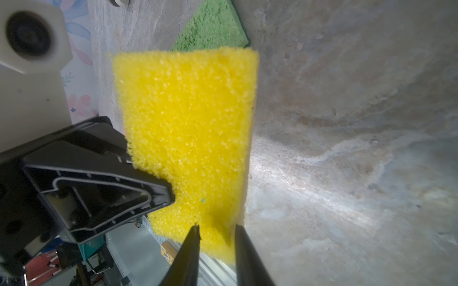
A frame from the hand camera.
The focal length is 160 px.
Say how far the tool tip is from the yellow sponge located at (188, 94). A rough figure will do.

8 cm.

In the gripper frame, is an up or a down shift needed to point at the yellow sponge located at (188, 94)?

Up.

